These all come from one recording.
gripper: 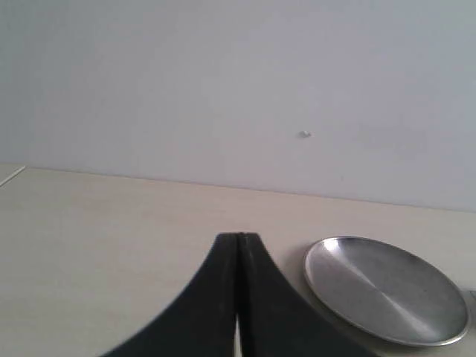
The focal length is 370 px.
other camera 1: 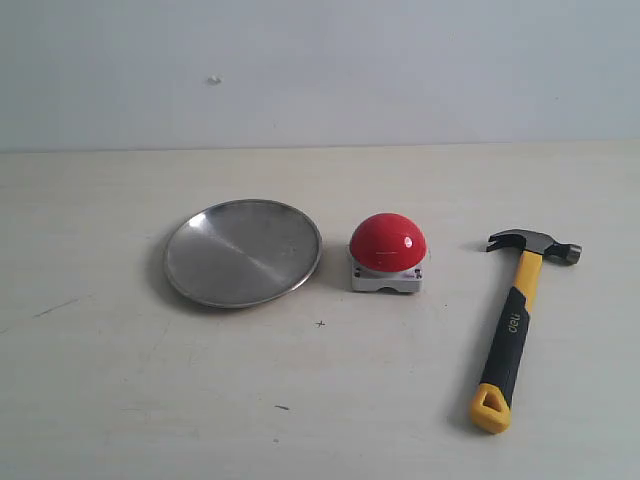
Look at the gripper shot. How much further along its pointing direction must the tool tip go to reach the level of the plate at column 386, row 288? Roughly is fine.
28 cm
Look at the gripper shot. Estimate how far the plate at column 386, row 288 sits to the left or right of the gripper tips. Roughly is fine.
Right by 19 cm
